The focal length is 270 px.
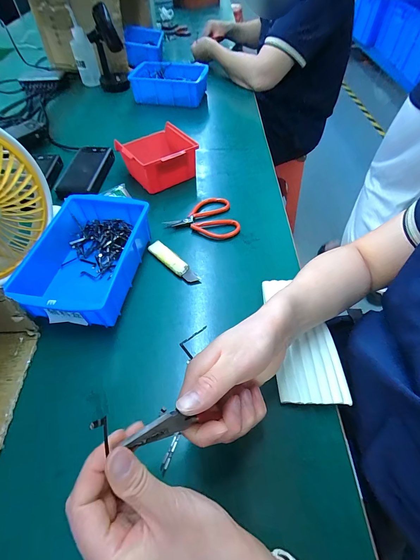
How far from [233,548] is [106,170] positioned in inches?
23.85

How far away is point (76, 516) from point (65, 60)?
4.673ft

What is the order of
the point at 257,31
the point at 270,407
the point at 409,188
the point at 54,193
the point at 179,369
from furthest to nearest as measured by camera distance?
1. the point at 257,31
2. the point at 409,188
3. the point at 54,193
4. the point at 179,369
5. the point at 270,407

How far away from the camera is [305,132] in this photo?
1.063 m

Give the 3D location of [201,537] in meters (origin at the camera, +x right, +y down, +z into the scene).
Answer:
(-0.005, 0.150, 0.159)

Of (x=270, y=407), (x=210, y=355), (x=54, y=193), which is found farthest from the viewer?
(x=54, y=193)

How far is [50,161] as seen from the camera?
0.592m

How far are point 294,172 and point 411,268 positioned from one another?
1003mm

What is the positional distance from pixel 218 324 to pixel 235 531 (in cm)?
22.5

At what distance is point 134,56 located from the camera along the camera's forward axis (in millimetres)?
942

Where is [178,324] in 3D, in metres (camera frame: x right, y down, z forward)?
(-0.044, 0.061, 0.375)

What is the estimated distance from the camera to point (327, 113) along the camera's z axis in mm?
1030

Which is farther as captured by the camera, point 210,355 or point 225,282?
point 225,282

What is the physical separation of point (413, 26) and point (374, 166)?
1.724 m

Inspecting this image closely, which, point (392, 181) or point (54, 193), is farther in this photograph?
point (392, 181)

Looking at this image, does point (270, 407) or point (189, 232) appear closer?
point (270, 407)

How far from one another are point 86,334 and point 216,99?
2.536 ft

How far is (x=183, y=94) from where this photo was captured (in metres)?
0.749

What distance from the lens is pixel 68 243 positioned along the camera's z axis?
444mm

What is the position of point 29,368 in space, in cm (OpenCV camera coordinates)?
(-22.2, 10.9, 33.7)

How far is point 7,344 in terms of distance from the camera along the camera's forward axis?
352 mm

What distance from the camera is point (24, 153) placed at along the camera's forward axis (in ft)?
1.193

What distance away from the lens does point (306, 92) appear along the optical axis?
914mm
